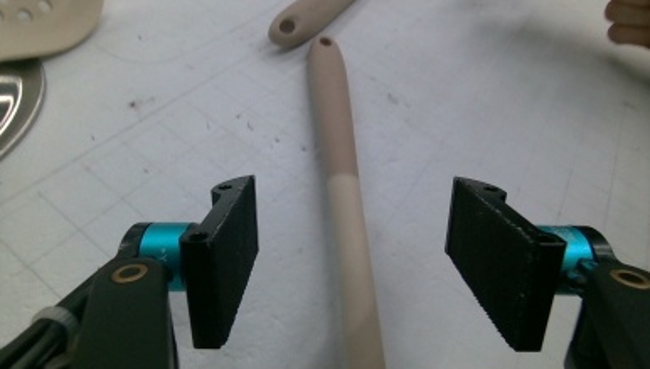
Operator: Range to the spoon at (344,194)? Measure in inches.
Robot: 6.4 inches
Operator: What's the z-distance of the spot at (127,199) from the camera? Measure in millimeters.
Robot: 151 millimeters
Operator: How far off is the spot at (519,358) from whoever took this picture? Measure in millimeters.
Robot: 146 millimeters
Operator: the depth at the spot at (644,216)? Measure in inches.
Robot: 8.3 inches
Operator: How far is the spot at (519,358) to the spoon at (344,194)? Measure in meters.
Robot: 0.096 meters
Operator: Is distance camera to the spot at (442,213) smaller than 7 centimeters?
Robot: No
